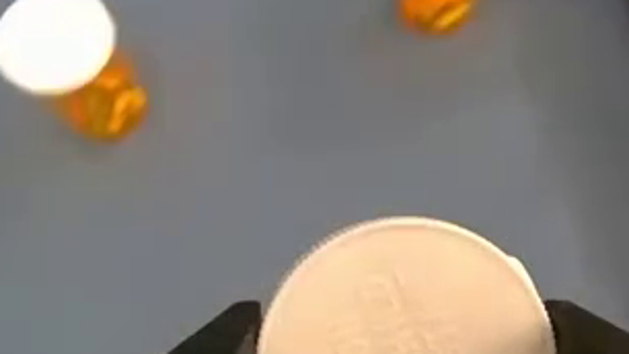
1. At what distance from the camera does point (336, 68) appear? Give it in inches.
That's 13 in.
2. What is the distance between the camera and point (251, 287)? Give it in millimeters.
Somewhere near 300 mm.
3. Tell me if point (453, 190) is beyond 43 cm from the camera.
no
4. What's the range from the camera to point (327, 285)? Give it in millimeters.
It's about 96 mm away.
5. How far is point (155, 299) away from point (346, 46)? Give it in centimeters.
About 15 cm apart.
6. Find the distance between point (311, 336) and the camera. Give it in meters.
Roughly 0.09 m.
